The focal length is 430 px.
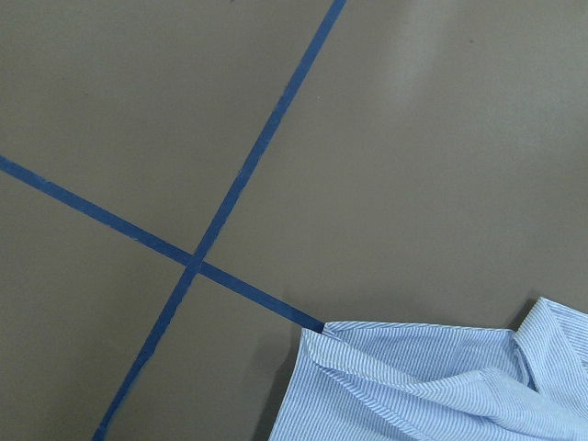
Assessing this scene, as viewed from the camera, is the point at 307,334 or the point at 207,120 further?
the point at 207,120

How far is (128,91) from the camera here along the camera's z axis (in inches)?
13.70

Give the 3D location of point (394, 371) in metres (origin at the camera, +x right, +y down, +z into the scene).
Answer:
(0.077, 0.114, 0.327)

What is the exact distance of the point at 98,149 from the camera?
33.9 centimetres

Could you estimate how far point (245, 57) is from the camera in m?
0.36

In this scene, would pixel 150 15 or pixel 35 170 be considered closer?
pixel 35 170

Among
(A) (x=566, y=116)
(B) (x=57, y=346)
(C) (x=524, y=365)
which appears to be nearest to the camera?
(B) (x=57, y=346)

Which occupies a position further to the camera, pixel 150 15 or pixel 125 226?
pixel 150 15

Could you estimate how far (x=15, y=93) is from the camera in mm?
340

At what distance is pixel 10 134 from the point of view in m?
0.34

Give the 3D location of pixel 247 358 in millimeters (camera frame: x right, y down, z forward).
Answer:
(-36, 105, 329)

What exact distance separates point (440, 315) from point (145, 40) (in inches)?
13.06

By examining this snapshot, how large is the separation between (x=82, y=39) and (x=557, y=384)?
480 millimetres

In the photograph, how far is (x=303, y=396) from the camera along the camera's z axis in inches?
12.66

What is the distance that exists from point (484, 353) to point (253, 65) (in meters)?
0.30

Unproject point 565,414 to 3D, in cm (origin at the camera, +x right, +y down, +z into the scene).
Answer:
(21.7, 15.4, 34.0)

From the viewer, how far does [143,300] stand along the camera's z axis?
0.33 m

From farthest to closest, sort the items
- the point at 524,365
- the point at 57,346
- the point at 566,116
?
1. the point at 566,116
2. the point at 524,365
3. the point at 57,346

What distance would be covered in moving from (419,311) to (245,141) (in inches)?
7.76

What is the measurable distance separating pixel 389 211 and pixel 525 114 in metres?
0.15

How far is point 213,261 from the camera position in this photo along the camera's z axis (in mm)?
336

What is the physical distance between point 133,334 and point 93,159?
14.1 cm

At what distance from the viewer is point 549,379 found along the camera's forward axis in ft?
1.13
